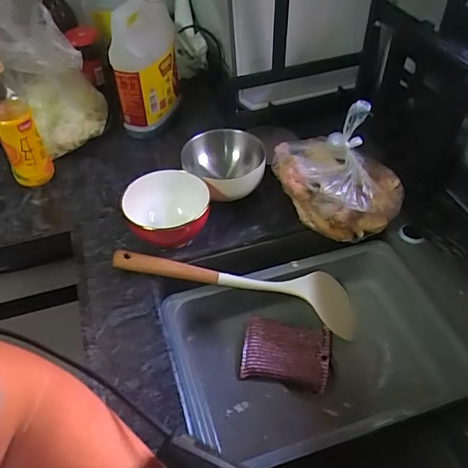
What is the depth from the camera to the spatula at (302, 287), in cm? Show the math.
Edges: (116, 249), (354, 326)
Physical size across the view: about 35.5 cm
Size in pixels = sqrt((354 - 116)^2 + (326 - 249)^2) = 250 px
Focal length: about 460 px
Distance = focal length * physical size / size in pixels = 460 * 35.5 / 250 = 65.3 cm
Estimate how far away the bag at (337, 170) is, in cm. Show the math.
Edges: (319, 136), (373, 234)
Physical size across the view: about 16.4 cm
Size in pixels = sqrt((373 - 319)^2 + (234 - 136)^2) = 112 px
Distance = focal length * physical size / size in pixels = 460 * 16.4 / 112 = 67.4 cm
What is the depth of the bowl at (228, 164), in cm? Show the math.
Edges: (181, 163), (266, 163)
Physical size across the view: about 13.7 cm
Size in pixels = 266 - 181 = 85 px
Distance = focal length * physical size / size in pixels = 460 * 13.7 / 85 = 74.1 cm
